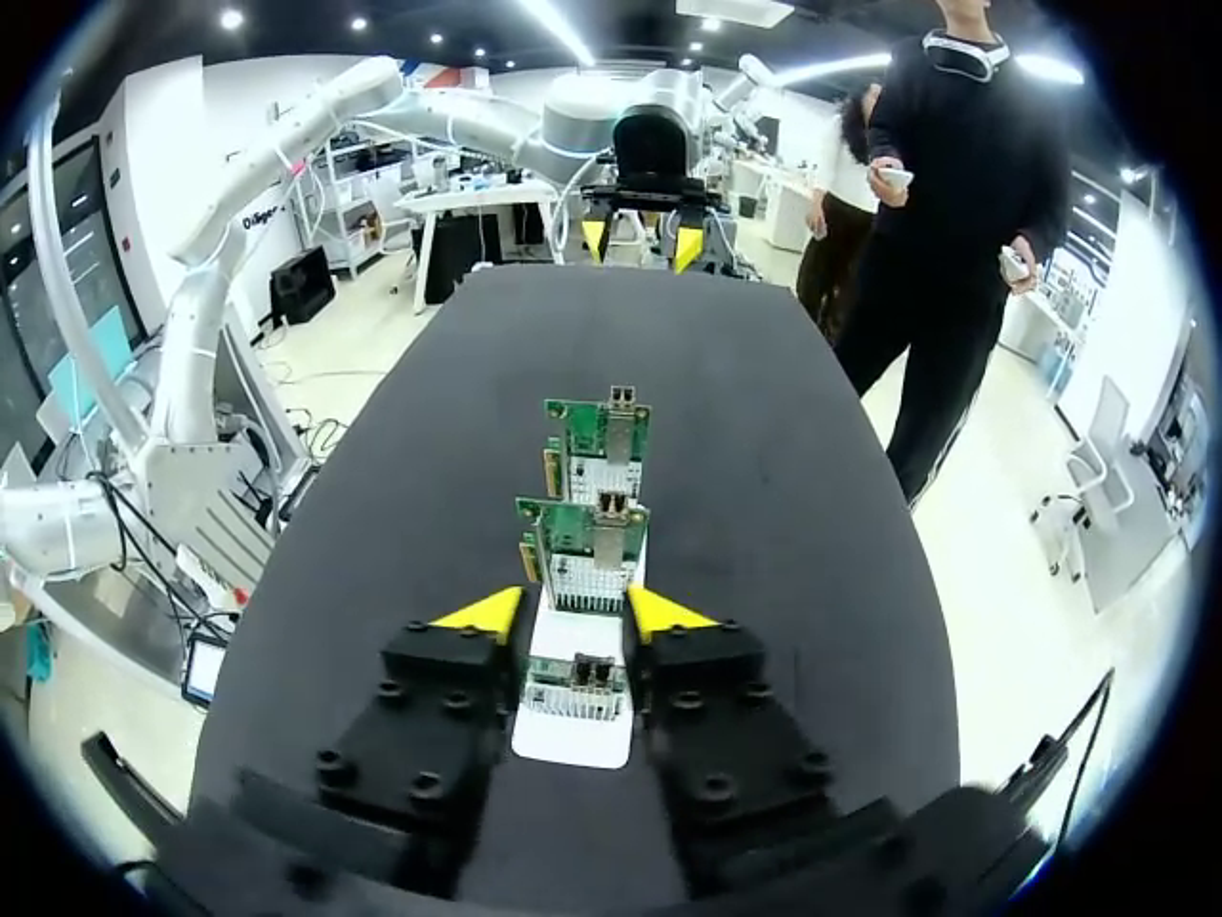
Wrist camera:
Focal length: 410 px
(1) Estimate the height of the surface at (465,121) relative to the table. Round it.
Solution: 13 inches
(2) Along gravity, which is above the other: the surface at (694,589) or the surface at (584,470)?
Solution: The surface at (584,470)
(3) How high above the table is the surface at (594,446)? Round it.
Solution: 4 inches
